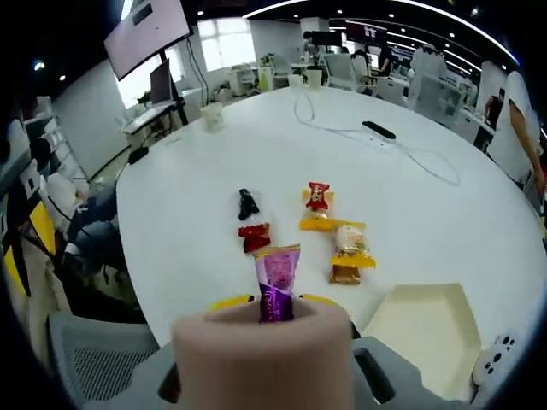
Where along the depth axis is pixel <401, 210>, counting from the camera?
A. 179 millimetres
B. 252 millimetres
B. 252 millimetres
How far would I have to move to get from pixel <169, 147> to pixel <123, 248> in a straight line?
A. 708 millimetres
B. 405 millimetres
B. 405 millimetres
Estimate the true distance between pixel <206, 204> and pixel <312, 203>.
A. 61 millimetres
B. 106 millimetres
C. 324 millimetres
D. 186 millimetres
D. 186 millimetres
